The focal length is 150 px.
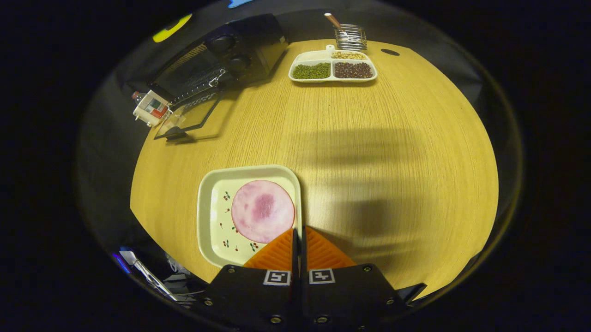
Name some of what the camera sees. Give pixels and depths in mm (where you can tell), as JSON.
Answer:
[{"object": "oven", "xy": [221, 55]}, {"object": "wire holder", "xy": [350, 37]}, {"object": "white square plate", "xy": [217, 221], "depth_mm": 172}]

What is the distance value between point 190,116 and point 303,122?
0.291m

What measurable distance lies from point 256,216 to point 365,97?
0.744 feet

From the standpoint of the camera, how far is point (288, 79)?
8.93 inches

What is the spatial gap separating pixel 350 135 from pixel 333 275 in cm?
15.5

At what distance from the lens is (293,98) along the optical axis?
0.204m

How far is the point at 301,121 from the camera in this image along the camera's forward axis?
0.604 ft

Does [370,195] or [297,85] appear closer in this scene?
[370,195]

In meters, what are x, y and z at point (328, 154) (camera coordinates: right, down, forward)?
(0.035, -0.019, 0.159)

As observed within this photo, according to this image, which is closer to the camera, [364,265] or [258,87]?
[364,265]

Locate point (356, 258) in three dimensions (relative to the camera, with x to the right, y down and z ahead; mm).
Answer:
(62, 104, 116)

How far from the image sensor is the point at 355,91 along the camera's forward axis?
0.580 feet

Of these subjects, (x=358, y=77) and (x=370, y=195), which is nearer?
(x=370, y=195)

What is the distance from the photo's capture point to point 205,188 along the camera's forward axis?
0.594 feet

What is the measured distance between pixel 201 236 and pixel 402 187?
0.865ft

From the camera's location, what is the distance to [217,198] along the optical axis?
183 millimetres

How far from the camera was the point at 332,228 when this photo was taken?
134 millimetres

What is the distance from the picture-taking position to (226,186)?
0.184 meters
